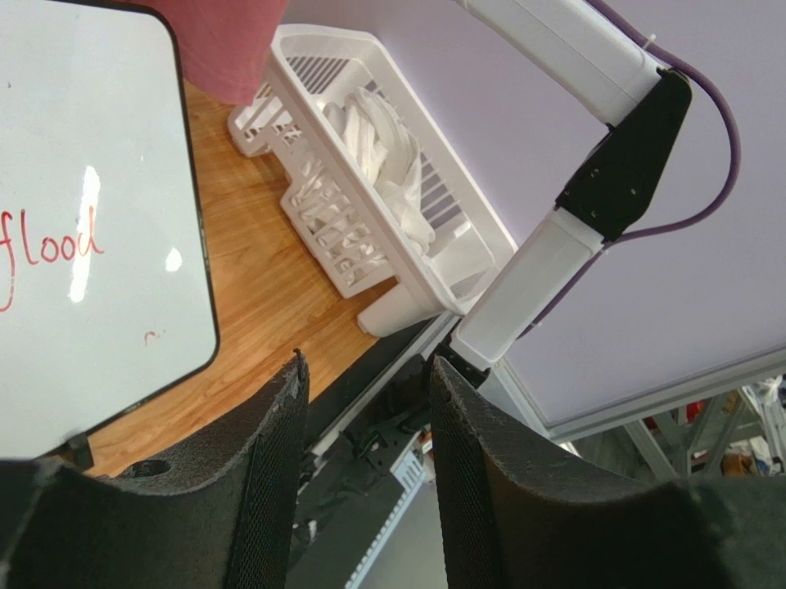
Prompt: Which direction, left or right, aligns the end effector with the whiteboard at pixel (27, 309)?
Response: My answer: left.

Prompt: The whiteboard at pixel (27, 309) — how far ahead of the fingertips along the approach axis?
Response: 13.3 cm from the fingertips.

